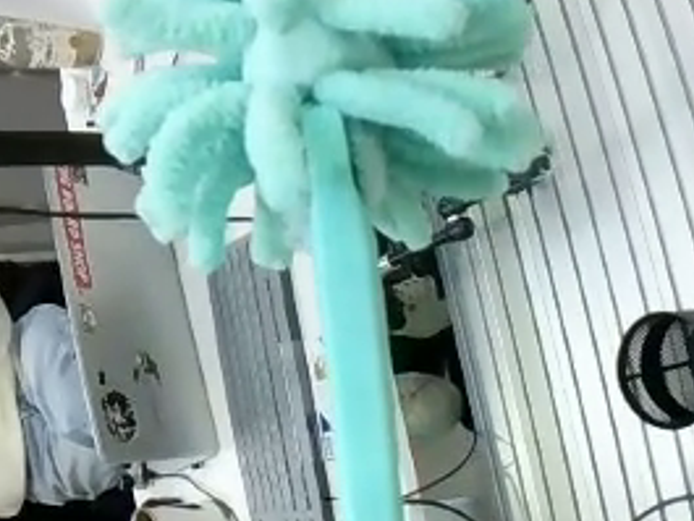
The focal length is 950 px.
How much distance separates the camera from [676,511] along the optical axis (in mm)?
624

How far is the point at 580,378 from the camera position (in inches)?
27.64

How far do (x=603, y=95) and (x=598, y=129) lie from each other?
26 mm

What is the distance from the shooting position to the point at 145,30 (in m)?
0.16

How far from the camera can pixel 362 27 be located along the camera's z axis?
143 millimetres

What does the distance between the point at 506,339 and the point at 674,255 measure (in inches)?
7.07

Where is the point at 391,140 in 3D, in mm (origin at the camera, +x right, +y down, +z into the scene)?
(7, -19, 149)

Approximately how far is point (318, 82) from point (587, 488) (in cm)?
60.2

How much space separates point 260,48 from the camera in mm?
142

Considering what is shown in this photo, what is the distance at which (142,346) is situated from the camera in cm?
103.9

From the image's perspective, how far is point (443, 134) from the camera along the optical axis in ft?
0.46

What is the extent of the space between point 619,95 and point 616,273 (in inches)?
5.08

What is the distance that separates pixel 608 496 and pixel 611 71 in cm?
31.0

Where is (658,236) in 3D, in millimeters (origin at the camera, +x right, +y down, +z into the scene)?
(217, -18, 642)

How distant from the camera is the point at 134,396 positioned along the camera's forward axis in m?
1.01

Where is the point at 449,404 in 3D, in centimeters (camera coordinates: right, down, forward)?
(8.4, 11.7, 77.2)

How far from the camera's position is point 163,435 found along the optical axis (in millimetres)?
1026
